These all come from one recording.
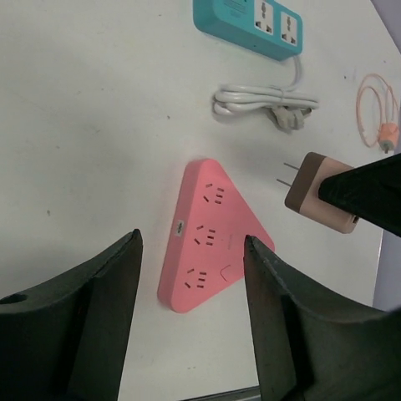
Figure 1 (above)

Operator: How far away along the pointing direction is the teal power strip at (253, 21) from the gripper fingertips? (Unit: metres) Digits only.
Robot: 0.295
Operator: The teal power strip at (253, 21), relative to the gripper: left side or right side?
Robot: right
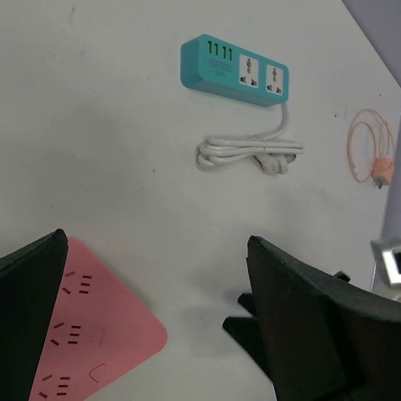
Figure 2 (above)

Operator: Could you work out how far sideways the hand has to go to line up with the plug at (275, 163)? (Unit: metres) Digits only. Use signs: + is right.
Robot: 0.143
